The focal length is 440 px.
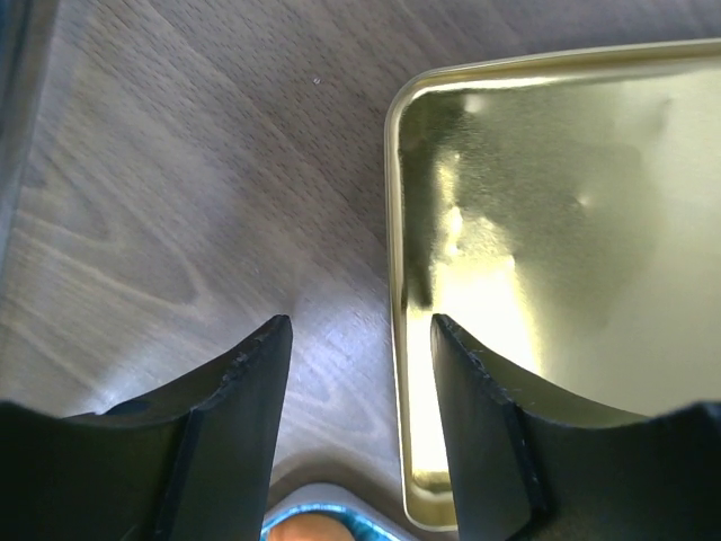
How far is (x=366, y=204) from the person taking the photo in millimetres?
142

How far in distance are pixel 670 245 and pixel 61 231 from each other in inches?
8.09

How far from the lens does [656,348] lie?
16.9 centimetres

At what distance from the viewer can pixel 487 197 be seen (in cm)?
14.3

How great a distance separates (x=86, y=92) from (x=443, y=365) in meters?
0.129

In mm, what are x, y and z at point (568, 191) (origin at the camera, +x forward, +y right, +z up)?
(144, 67, 27)

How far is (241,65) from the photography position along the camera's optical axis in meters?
0.125

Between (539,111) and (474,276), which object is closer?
(539,111)

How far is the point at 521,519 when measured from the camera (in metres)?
0.071

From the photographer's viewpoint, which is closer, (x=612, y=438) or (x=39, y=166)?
(x=612, y=438)

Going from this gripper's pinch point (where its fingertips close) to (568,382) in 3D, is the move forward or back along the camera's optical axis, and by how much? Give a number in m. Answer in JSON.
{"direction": "forward", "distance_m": 0.024}

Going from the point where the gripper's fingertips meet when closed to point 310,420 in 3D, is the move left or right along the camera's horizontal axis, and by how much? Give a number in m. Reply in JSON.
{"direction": "left", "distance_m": 0.020}

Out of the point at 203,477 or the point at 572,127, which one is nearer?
the point at 203,477

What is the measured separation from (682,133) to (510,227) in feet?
0.196

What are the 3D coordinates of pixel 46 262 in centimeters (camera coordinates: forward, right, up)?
(14.4, -10.5, 0.4)

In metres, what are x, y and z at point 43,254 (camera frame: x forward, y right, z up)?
(0.143, -0.105, 0.007)

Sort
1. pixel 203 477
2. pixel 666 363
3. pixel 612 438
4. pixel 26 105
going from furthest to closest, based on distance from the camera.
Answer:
pixel 666 363
pixel 26 105
pixel 203 477
pixel 612 438

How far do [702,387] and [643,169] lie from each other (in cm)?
9.9

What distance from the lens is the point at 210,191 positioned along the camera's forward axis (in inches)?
5.43

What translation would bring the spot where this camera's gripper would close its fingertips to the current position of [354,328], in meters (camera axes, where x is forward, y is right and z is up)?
(0.010, -0.002, -0.002)

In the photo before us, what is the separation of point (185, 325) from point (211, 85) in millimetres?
81

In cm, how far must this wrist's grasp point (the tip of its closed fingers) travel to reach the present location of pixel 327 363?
2.5

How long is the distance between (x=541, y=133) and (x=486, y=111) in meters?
0.019

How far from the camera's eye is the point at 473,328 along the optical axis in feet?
0.530

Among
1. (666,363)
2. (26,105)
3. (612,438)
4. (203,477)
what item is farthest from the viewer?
(666,363)

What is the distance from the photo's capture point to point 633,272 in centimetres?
15.6

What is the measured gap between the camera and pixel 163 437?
59 mm
